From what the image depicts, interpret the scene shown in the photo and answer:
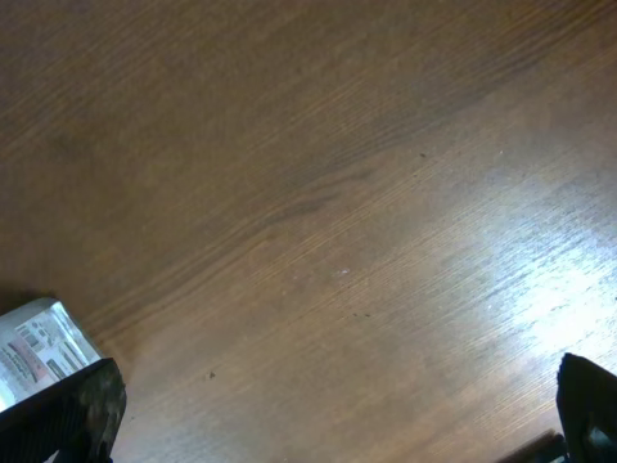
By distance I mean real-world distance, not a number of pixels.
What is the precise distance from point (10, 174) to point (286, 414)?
0.316 metres

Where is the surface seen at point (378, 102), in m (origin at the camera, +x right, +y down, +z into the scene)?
(0.057, -0.104, 0.333)

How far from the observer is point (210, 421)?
1.295 feet

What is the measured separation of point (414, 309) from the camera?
369mm

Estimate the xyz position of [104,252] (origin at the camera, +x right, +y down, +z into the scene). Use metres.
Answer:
(-0.173, 0.018, 0.362)

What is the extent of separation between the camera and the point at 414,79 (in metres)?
0.329

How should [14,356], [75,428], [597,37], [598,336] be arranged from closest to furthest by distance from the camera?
[75,428] → [14,356] → [597,37] → [598,336]

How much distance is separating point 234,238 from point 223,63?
0.462 ft

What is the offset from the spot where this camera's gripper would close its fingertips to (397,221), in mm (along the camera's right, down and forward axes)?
(73, -43, 258)

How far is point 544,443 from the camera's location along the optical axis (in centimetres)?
39.7

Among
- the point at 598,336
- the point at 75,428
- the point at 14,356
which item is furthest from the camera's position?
the point at 598,336

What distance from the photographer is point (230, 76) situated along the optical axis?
0.331 meters

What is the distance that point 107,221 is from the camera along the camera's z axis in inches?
14.01

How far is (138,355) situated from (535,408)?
0.376 m

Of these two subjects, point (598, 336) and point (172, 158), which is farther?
point (598, 336)

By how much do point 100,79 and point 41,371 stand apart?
225 millimetres

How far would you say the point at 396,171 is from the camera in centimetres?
34.4

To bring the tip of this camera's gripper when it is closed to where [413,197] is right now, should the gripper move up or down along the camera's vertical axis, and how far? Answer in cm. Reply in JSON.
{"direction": "up", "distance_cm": 6.3}

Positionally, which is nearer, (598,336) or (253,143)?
(253,143)

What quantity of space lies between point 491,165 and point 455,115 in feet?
0.171

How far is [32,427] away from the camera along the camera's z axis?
0.218ft

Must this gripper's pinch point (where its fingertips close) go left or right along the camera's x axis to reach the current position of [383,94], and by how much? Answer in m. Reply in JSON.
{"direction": "right", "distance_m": 0.057}

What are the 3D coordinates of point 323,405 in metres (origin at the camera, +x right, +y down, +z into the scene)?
(0.014, 0.163, 0.390)

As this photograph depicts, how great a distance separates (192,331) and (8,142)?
21.5cm

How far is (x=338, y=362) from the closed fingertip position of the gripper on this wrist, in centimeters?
29.9

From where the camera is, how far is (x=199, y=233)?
35.7cm

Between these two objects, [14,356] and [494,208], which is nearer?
[14,356]
